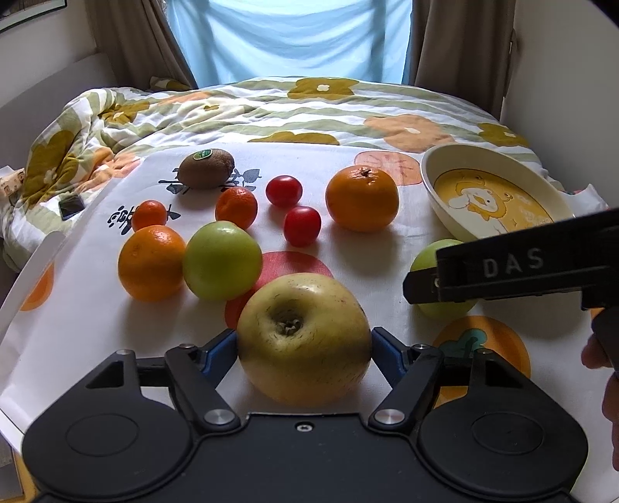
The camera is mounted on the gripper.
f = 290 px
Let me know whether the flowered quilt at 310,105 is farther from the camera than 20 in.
yes
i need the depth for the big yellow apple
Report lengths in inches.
4.6 in
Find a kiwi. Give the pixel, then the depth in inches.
206,168, 10.8 in
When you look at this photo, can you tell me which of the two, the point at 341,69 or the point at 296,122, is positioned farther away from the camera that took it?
the point at 341,69
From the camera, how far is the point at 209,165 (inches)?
10.8 in
